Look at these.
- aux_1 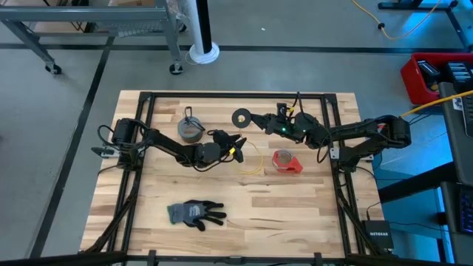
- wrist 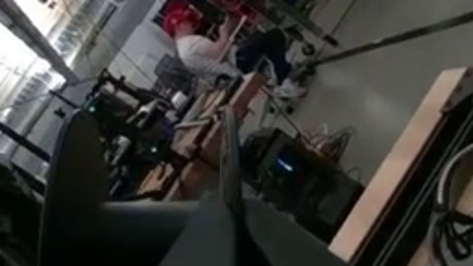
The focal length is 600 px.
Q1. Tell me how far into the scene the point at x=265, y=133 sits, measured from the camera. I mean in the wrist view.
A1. 8.8 feet

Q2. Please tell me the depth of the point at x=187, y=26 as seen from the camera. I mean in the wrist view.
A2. 16.0 feet

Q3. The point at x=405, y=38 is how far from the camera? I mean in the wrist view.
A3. 11.5 feet

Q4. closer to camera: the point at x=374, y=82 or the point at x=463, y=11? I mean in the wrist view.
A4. the point at x=463, y=11

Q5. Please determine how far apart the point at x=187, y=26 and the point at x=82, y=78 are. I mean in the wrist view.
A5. 3.2 feet

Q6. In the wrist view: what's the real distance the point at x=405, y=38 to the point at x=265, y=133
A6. 4.2 feet

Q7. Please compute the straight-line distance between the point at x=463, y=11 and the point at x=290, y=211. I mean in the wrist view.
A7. 4.5 feet

